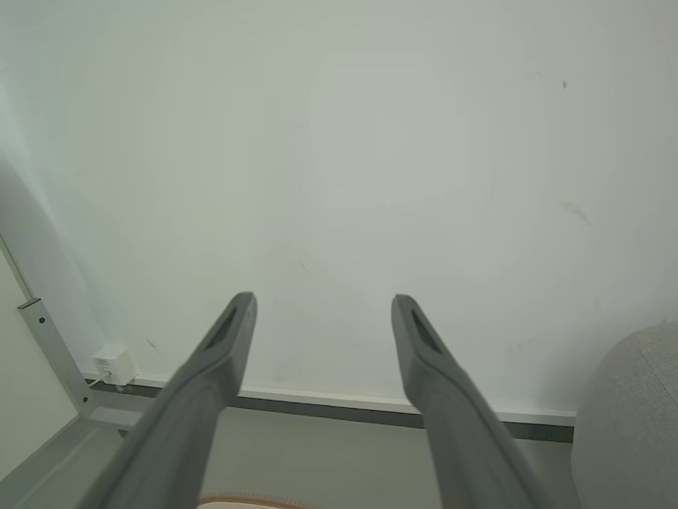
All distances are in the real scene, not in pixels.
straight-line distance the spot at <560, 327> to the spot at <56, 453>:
103.3 cm
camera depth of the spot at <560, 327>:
54.4 cm
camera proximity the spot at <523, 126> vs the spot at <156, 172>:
The spot at <523, 126>
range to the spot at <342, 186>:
54.5 cm
